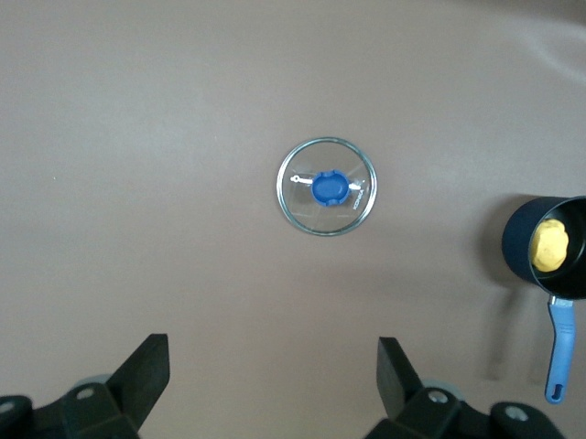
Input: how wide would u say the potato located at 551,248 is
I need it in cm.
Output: 6.2 cm.
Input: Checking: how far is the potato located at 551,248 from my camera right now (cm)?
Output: 59.5 cm.
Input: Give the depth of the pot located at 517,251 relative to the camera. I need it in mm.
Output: 592 mm.
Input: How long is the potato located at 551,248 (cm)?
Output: 9.4 cm.
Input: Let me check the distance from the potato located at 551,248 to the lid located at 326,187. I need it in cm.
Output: 39.7 cm.
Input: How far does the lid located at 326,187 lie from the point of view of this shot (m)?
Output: 0.578 m.
